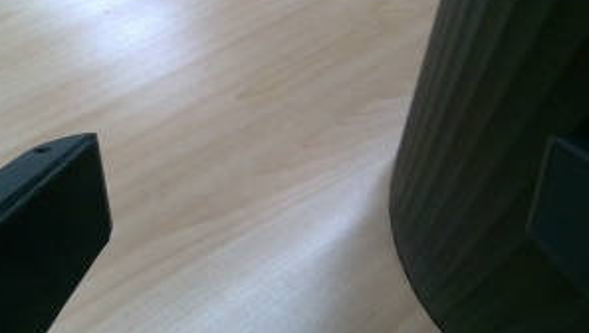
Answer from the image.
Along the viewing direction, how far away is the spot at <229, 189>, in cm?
Looks like 23.7 centimeters.
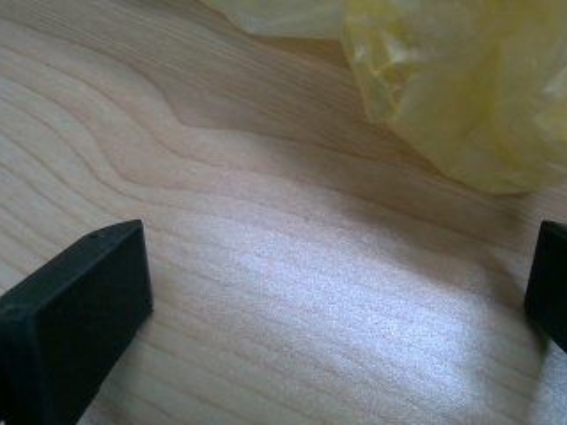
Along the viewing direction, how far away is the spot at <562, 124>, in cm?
Looks like 6.5 centimeters.
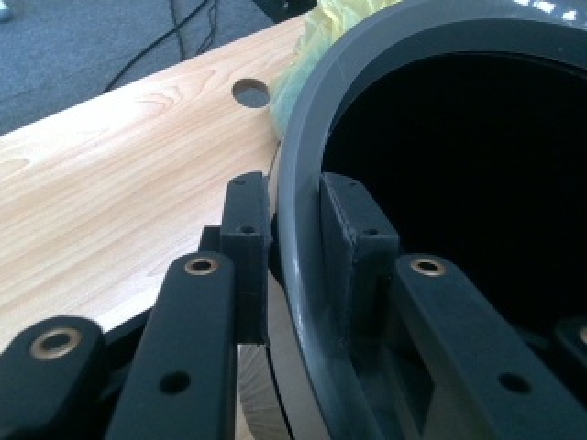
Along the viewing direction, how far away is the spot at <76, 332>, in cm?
Looks like 5.9 centimeters.
